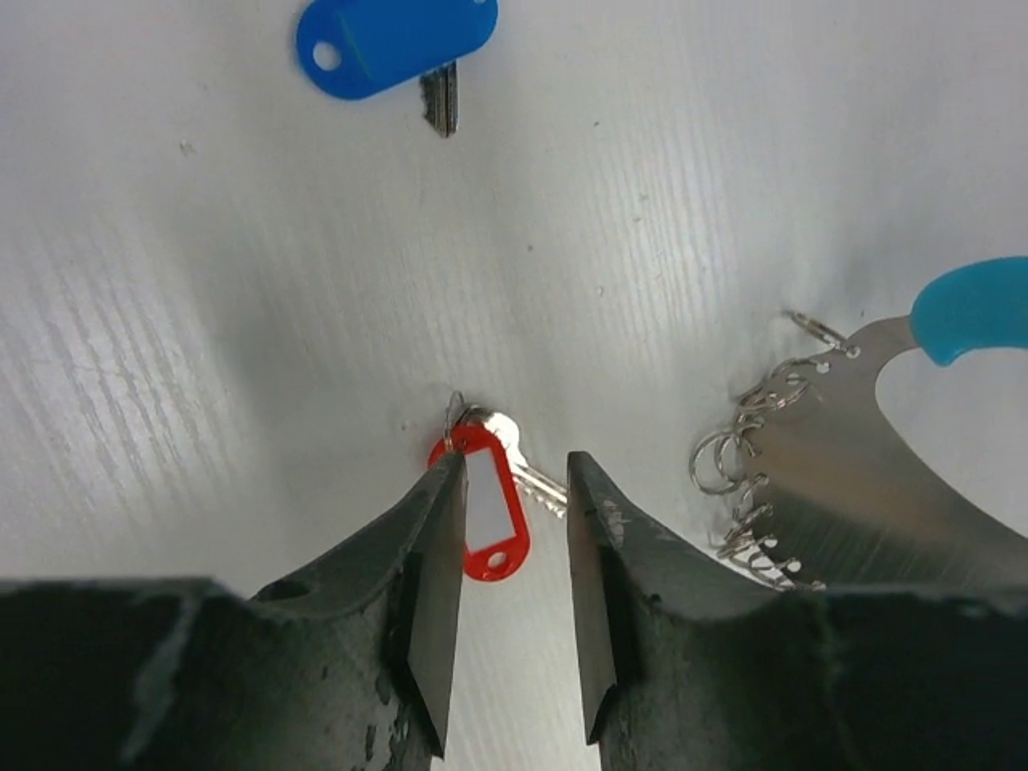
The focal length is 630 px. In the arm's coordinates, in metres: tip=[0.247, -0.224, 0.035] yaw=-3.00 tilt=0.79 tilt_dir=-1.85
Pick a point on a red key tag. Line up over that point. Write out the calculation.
Red key tag: pixel (498, 542)
Spot straight below the gripper: (481, 441)
Error right in the picture ≈ 0.005 m
Error up in the picture ≈ -0.031 m
Picture right, in the arm's axes = (cos(yaw), sin(yaw)) = (cos(-3.00), sin(-3.00)) = (-0.990, -0.141)
Picture up, in the arm's axes = (-sin(yaw), cos(yaw)) = (0.141, -0.990)
Move = error right × picture right + error up × picture up = 0.005 × (-0.990, -0.141) + (-0.031) × (0.141, -0.990) = (-0.009, 0.030) m
New position = tip + move = (0.247, -0.224) + (-0.009, 0.030) = (0.238, -0.194) m
Length of the move = √((-0.009)² + 0.030²) = 0.031 m
Lined up already (within 0.02 m)? 0.031 ≥ 0.02, so no
